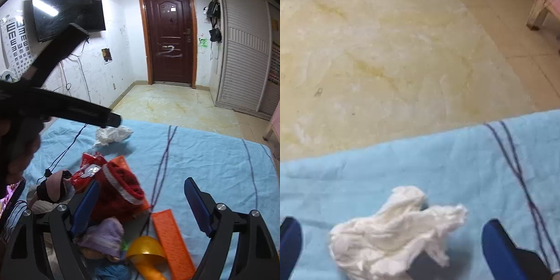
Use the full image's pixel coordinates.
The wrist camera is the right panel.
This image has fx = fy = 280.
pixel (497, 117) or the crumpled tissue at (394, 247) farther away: pixel (497, 117)
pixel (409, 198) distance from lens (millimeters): 165
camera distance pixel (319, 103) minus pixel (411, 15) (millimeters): -411
